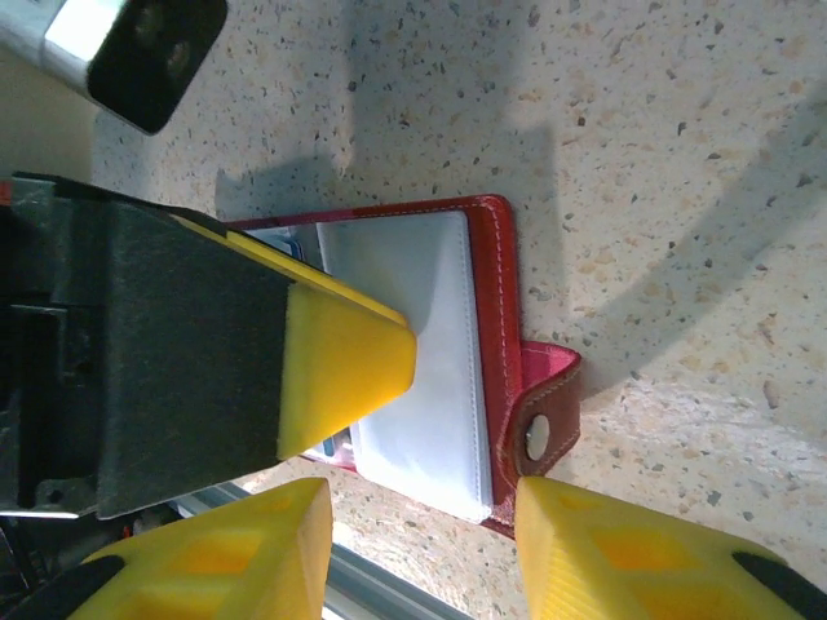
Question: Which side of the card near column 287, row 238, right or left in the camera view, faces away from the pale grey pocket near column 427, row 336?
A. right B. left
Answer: B

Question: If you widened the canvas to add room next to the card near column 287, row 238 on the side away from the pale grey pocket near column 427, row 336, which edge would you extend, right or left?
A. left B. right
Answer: A

